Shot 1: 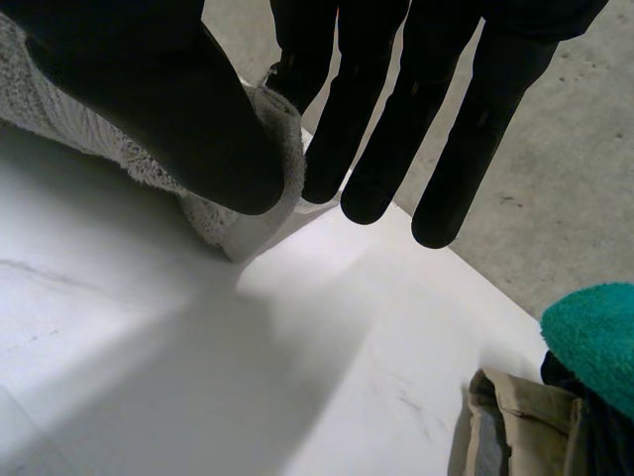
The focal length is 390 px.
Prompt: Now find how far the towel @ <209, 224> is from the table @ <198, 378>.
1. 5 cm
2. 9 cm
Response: 2.

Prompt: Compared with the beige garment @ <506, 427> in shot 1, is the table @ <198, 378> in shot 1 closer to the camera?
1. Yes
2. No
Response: 1.

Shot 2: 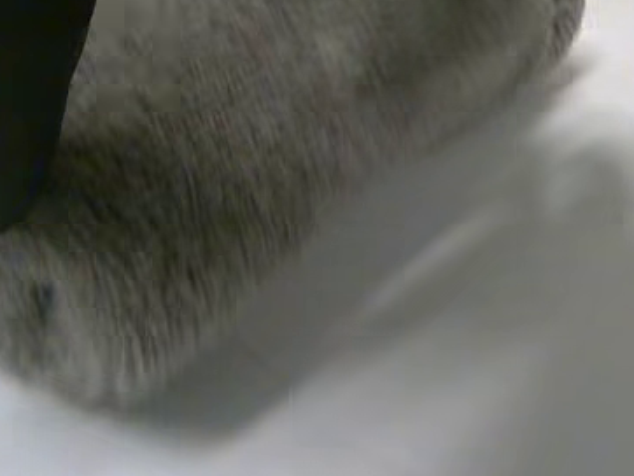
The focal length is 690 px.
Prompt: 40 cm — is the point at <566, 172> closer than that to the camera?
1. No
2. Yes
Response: 2.

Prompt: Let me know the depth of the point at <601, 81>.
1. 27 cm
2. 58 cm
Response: 1.

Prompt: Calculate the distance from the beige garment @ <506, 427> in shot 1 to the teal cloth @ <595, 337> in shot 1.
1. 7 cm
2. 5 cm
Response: 1.

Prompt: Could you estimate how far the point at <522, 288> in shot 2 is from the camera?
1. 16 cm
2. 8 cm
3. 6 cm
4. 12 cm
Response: 1.

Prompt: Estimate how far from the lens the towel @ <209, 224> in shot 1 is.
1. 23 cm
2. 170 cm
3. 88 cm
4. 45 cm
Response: 1.

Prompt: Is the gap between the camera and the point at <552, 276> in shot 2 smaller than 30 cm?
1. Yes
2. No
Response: 1.

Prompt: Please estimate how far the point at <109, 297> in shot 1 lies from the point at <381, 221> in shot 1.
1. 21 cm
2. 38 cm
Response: 2.

